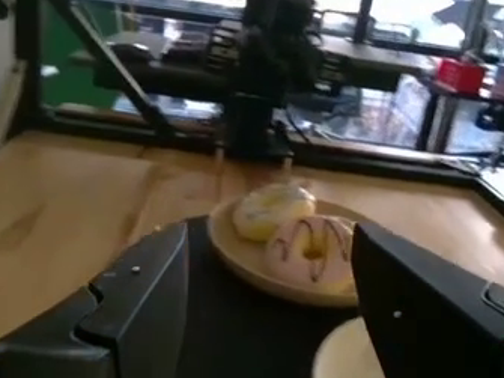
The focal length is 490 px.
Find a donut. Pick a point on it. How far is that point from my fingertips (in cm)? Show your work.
Where the fingertips would meet: pixel (278, 243), depth ~ 10.9 cm
Donut: pixel (279, 202), depth ~ 50.1 cm
Ahead = object depth - fingertip depth = 50.1 - 10.9 = 39.2 cm
Right of the fingertips ~ 3.8 cm
Down from the fingertips ~ 2.5 cm
Straight-line distance = sqrt(ahead**2 + right**2 + down**2) = sqrt(39.2**2 + 3.8**2 + 2.5**2) = 39.5 cm
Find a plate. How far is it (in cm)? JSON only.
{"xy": [239, 252], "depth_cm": 46.4}
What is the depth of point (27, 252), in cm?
44.5
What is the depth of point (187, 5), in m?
3.314
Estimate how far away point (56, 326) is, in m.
0.062
